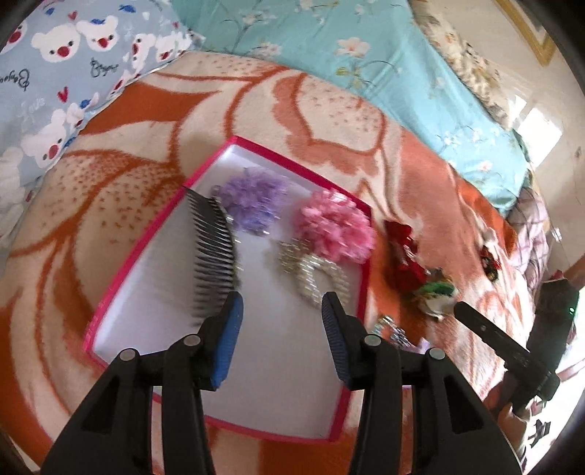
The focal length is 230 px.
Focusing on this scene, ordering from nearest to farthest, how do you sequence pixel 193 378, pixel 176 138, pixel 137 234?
pixel 193 378, pixel 137 234, pixel 176 138

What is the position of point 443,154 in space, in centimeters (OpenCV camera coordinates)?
(46.1, -24.1, 48.6)

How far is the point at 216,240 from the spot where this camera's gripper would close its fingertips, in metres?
0.09

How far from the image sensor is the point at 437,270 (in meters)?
0.31

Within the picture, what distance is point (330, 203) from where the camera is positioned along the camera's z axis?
0.24 meters

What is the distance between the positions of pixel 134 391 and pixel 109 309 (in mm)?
116

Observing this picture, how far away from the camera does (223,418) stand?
12.9cm

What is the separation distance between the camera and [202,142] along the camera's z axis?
0.894 ft

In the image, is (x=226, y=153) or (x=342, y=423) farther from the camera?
(x=226, y=153)

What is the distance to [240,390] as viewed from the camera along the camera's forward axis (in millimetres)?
148

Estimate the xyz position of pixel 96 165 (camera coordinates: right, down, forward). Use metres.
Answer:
(-0.223, -0.089, 0.193)

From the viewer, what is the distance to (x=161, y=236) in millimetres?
188

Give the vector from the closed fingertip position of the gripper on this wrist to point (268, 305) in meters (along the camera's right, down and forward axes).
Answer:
(-0.011, 0.025, 0.066)

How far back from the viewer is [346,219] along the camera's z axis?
240mm

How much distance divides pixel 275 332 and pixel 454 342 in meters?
0.29

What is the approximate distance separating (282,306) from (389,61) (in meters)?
0.51

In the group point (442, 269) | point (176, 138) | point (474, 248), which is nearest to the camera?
point (176, 138)

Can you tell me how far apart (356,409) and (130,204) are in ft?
1.02

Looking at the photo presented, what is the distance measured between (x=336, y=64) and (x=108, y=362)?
576mm

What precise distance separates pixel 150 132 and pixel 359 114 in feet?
1.28

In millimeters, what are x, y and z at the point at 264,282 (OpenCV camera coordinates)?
(-15, 40, 207)

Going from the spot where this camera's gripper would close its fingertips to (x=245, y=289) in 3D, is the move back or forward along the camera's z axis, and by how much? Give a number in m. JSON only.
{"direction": "forward", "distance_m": 0.066}

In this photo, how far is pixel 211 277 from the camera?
0.547ft

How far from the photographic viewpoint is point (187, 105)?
28.8 cm

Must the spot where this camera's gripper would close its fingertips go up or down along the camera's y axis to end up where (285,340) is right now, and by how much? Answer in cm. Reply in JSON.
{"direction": "down", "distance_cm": 5.4}

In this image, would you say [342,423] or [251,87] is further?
[251,87]

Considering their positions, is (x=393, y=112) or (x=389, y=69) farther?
(x=393, y=112)
